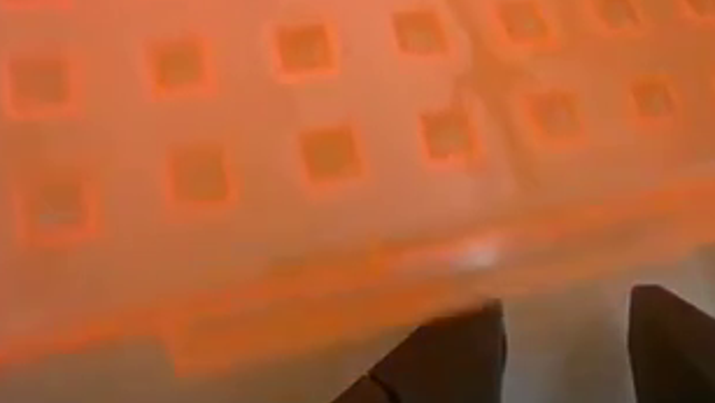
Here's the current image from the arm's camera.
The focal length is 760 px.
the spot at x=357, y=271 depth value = 11.5 cm
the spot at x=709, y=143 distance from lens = 12.6 cm
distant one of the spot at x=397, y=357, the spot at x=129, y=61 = the spot at x=129, y=61
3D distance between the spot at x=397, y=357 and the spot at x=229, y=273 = 4.0 cm
